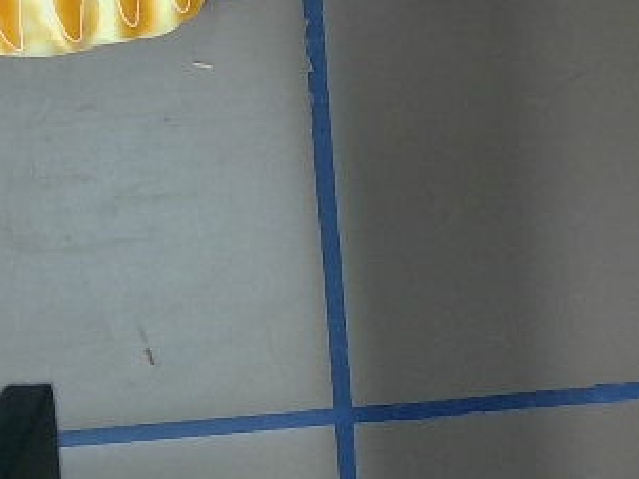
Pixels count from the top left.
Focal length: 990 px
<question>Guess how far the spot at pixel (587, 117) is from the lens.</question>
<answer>49.9 cm</answer>
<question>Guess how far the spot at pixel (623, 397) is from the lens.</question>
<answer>55.0 cm</answer>
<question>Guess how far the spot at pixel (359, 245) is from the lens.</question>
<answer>51.7 cm</answer>
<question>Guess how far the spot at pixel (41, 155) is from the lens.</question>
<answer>49.6 cm</answer>
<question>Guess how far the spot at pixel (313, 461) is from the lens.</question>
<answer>55.6 cm</answer>
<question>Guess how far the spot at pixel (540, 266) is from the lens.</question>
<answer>52.4 cm</answer>
